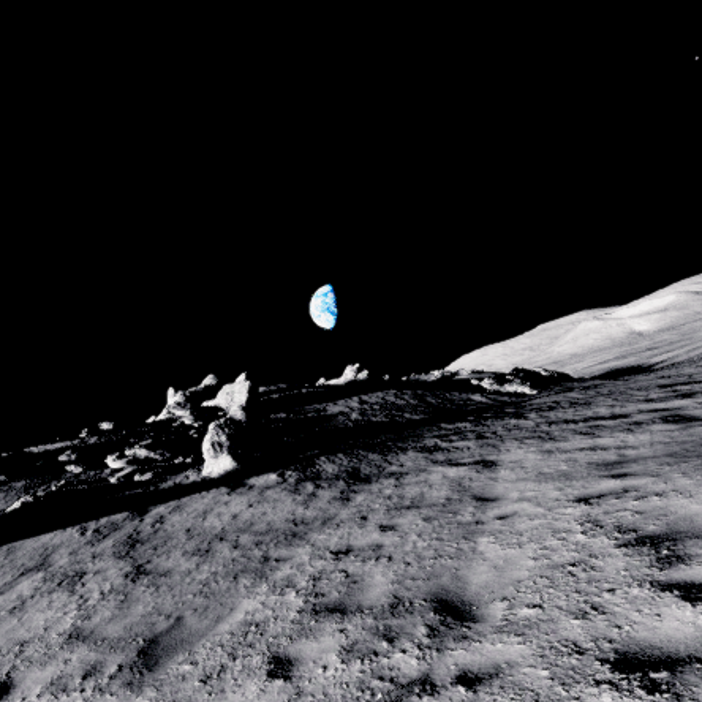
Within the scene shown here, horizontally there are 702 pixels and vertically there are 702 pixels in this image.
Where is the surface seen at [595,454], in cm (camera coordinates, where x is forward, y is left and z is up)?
(989, -511, -221)

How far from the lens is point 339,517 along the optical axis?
10907mm

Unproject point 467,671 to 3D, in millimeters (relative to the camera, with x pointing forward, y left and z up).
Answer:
(3964, -988, -2747)

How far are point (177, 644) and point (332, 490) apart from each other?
7065mm

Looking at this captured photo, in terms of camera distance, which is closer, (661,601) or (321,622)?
(661,601)

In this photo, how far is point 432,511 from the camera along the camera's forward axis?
9290 millimetres

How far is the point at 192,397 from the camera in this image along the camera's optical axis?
3614 centimetres

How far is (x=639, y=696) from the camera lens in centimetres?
288

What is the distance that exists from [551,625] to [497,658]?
595 millimetres

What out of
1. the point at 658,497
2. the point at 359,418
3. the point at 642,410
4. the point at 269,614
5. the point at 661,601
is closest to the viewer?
the point at 661,601

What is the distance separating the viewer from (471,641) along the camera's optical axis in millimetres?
4405

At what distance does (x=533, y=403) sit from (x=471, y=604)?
67.4ft

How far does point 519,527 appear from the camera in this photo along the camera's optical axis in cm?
693

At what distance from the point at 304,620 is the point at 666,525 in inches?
177

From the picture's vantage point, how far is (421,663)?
434cm

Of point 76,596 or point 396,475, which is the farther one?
point 396,475

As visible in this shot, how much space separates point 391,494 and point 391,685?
7.58 meters

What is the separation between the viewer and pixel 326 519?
1106 cm

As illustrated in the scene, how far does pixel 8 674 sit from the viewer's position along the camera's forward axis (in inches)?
278

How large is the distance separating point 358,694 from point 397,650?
0.65 metres

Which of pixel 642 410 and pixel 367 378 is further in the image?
pixel 367 378

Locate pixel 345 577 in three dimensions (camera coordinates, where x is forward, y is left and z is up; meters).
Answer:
(7.15, 0.07, -3.37)

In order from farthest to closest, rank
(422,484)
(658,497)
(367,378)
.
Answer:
(367,378)
(422,484)
(658,497)
